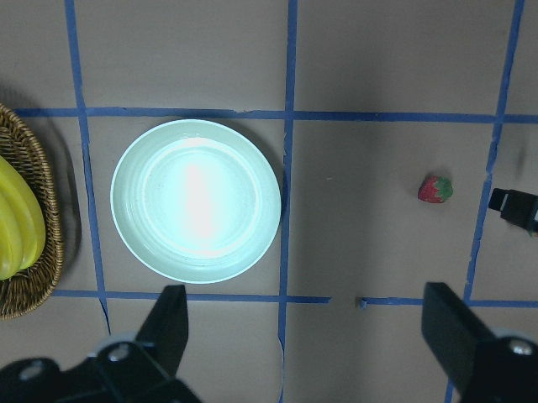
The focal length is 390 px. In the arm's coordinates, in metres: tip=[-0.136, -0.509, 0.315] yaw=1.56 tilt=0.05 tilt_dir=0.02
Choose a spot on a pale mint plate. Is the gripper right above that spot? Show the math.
Pale mint plate: at (195, 193)
Going straight down, the gripper lands at: (290, 165)
Offset right in the image ≈ -0.115 m
Offset up in the image ≈ -0.030 m
Image right, in the arm's axes = (cos(yaw), sin(yaw)) = (cos(1.56), sin(1.56)) = (0.011, 1.000)
Image up, in the arm's axes = (-sin(yaw), cos(yaw)) = (-1.000, 0.011)
Move = offset right × image right + offset up × image up = -0.115 × (0.011, 1.000) + (-0.030) × (-1.000, 0.011) = (0.029, -0.115) m
Goal = tip + move = (-0.136, -0.509) + (0.029, -0.115) = (-0.107, -0.624) m
Distance to move = √(0.029² + (-0.115)²) = 0.119 m
Lined up (within 0.02 m)? 0.119 ≥ 0.02, so no
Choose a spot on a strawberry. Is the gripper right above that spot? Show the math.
Strawberry: at (435, 189)
Going straight down, the gripper lands at: (290, 165)
Offset right in the image ≈ 0.161 m
Offset up in the image ≈ -0.023 m
Image right, in the arm's axes = (cos(yaw), sin(yaw)) = (cos(1.56), sin(1.56)) = (0.011, 1.000)
Image up, in the arm's axes = (-sin(yaw), cos(yaw)) = (-1.000, 0.011)
Move = offset right × image right + offset up × image up = 0.161 × (0.011, 1.000) + (-0.023) × (-1.000, 0.011) = (0.025, 0.161) m
Goal = tip + move = (-0.136, -0.509) + (0.025, 0.161) = (-0.111, -0.348) m
Distance to move = √(0.025² + 0.161²) = 0.163 m
Lined up (within 0.02 m)? 0.163 ≥ 0.02, so no
